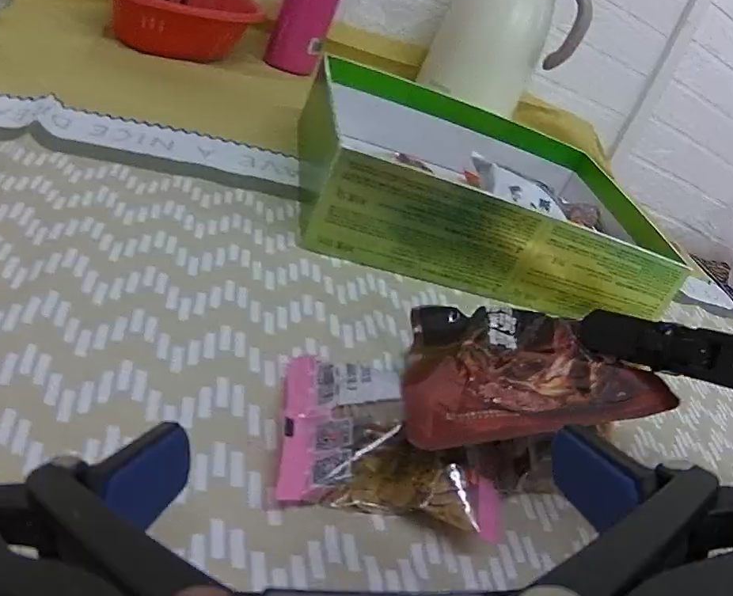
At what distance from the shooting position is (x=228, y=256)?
31.4 cm

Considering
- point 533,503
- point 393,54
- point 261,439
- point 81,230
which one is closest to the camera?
point 261,439

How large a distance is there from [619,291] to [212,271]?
278mm

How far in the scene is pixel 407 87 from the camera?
1.636ft

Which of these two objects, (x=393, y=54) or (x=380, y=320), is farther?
(x=393, y=54)

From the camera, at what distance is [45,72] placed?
41.6 centimetres

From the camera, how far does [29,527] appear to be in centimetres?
8.2

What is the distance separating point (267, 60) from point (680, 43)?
0.641 metres

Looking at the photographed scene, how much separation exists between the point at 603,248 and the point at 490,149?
209 mm

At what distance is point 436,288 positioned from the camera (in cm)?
37.0

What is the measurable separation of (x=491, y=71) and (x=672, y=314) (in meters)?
0.355

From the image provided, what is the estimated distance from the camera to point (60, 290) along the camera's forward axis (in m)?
0.244

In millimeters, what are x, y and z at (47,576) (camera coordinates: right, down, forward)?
(-39, 34, 58)

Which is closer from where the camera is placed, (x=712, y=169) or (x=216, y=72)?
(x=216, y=72)

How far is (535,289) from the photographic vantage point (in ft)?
1.266

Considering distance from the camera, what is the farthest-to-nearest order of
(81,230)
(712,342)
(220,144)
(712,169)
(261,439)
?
1. (712,169)
2. (220,144)
3. (81,230)
4. (261,439)
5. (712,342)

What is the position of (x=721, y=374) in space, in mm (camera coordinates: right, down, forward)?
(119, 26, 172)

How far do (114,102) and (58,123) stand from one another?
6.7 cm

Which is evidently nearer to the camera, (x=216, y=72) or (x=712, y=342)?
(x=712, y=342)

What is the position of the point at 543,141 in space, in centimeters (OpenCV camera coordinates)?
(17.2, -15.2, 54.2)

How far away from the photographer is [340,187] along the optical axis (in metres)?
0.325

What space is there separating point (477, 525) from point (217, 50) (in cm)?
52.8

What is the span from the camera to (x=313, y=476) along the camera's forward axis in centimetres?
20.1
